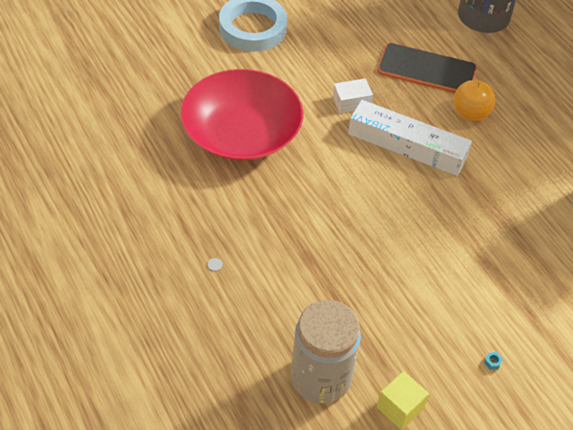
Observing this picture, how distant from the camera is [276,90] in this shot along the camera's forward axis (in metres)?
1.477

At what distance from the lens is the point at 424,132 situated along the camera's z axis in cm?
142.9

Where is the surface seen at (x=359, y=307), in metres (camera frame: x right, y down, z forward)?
(0.095, 0.120, 1.282)

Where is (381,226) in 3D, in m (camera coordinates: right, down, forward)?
(0.132, 0.015, 1.366)

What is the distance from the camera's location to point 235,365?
1222 mm

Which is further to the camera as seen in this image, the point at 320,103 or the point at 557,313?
the point at 320,103

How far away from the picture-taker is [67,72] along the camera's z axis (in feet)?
4.990

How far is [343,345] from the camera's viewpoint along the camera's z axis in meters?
1.104

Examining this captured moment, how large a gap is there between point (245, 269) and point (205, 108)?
0.285m

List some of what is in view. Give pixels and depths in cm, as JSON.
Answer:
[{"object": "jar", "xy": [325, 351], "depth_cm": 109.9}, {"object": "box", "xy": [409, 137], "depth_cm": 142.1}]

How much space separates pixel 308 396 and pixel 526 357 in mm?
287

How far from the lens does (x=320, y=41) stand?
1.589m

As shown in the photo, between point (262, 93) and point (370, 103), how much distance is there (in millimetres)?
163

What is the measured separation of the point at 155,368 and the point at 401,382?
0.988ft

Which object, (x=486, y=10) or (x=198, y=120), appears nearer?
(x=198, y=120)

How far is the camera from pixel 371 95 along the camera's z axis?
58.30 inches

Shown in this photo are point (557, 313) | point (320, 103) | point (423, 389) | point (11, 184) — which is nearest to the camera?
point (423, 389)

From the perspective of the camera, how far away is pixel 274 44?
1.573 meters
